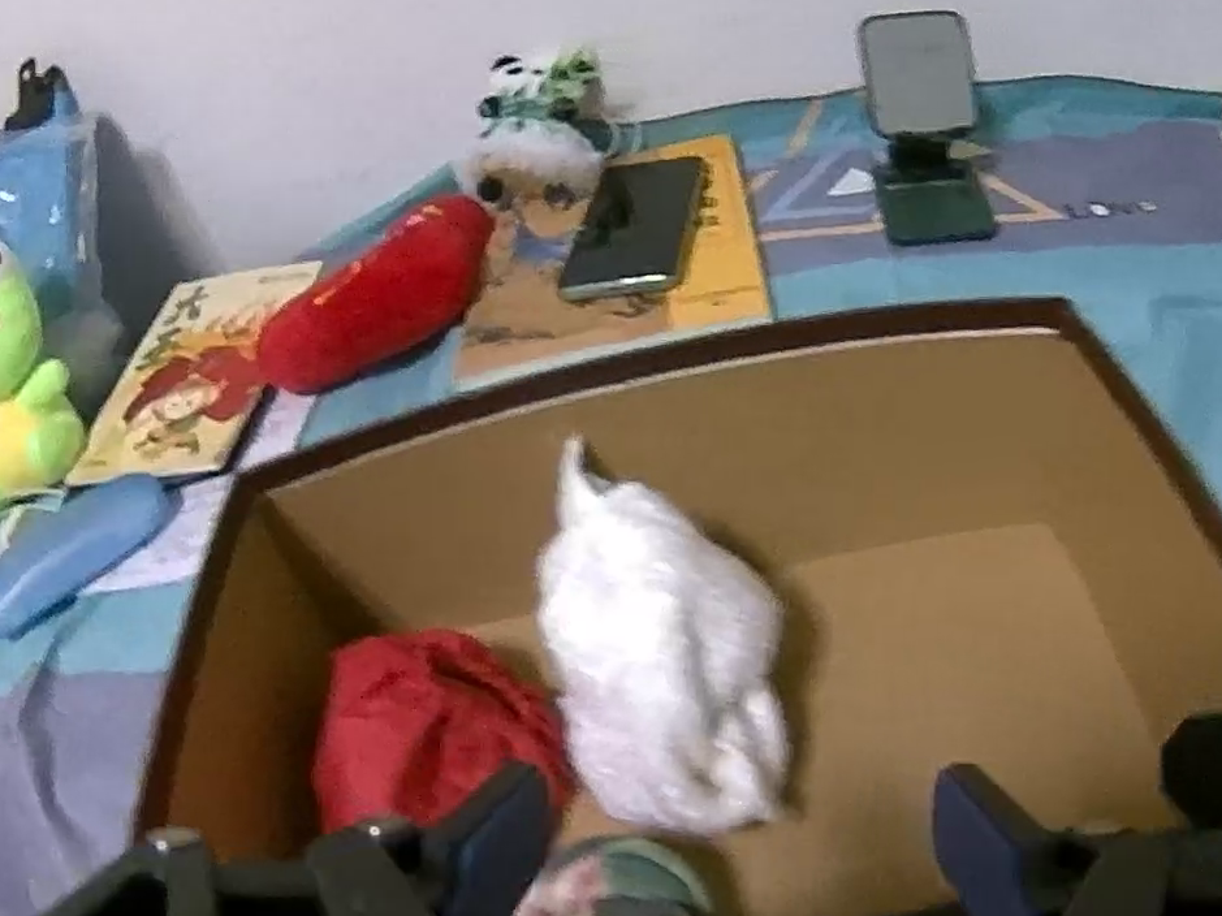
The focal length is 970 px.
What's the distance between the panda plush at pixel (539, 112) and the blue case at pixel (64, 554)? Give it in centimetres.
40.9

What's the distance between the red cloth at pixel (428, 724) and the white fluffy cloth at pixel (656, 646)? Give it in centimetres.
7.9

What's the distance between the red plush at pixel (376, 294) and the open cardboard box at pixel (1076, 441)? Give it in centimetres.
40.1

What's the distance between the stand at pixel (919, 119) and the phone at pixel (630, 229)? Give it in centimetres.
18.9

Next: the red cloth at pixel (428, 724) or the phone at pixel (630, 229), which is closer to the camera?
red cloth

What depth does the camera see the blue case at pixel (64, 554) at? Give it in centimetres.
45.6

